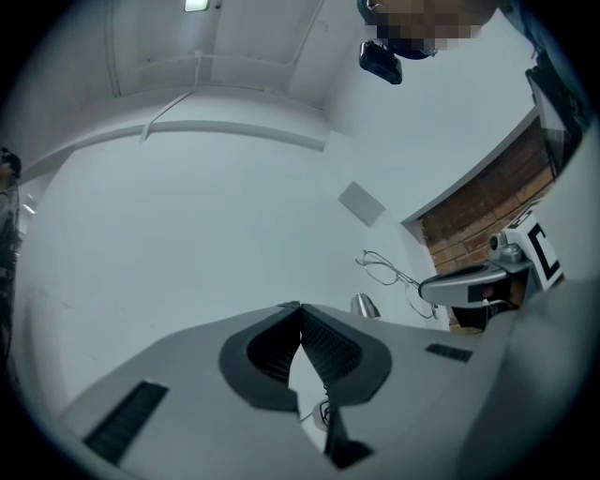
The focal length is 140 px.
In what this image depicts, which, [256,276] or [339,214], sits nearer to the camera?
[256,276]

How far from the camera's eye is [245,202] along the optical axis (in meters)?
0.544

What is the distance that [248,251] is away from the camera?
1.520ft

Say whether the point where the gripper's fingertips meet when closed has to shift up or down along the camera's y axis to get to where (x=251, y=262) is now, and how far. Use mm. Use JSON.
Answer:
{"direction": "down", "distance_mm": 27}

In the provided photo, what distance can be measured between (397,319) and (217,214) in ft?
2.811

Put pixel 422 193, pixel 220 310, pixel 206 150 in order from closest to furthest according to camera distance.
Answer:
pixel 220 310
pixel 422 193
pixel 206 150

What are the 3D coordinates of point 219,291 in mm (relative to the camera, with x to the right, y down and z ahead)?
(-241, 160, 378)

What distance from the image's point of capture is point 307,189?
0.697m

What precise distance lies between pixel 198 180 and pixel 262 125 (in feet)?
1.874

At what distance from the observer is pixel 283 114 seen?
36.76 inches

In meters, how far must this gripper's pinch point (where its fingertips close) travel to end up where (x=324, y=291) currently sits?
0.412

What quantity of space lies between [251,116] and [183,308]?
3.750 ft

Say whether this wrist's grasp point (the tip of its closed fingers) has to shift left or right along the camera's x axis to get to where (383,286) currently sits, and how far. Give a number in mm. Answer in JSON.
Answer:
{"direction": "right", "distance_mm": 382}

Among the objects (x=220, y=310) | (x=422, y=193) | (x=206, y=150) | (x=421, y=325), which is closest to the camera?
(x=220, y=310)

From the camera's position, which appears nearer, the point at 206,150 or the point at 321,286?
the point at 321,286

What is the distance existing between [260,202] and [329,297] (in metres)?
0.460

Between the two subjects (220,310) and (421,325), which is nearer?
(220,310)

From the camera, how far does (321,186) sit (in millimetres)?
747

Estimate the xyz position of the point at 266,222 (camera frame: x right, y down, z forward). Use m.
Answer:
(-0.129, -0.059, 0.535)

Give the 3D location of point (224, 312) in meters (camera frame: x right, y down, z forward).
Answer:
(-0.220, 0.218, 0.356)

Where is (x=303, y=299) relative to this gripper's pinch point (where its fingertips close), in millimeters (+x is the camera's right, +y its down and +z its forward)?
(3, 153, 341)

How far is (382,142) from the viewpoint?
64.8cm

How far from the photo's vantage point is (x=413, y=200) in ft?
1.684

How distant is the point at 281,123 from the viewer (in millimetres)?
843

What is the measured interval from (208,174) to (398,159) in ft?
2.970

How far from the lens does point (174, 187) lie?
458 mm

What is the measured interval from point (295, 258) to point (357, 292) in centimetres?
28.9
